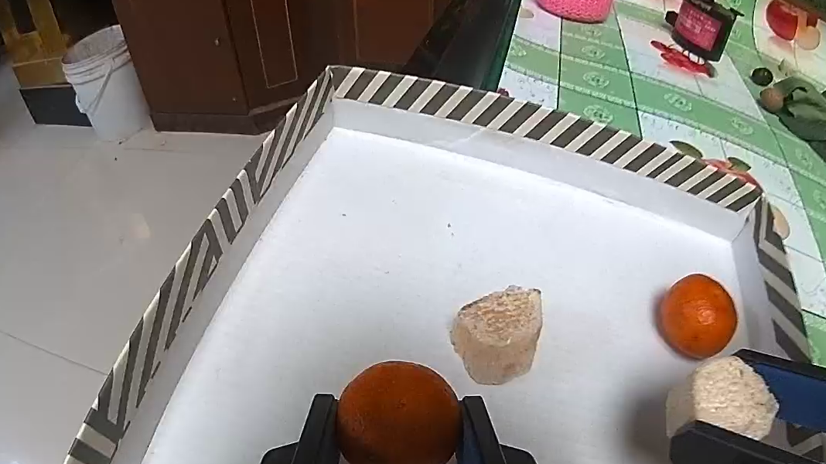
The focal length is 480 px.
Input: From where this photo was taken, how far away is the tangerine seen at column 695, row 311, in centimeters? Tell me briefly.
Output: The tangerine seen at column 695, row 311 sits about 15.2 centimetres away.
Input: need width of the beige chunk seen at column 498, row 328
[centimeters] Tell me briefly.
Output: My estimate is 3.0 centimetres.
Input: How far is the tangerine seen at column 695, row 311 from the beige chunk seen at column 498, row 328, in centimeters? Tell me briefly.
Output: I'd say 7.8 centimetres.
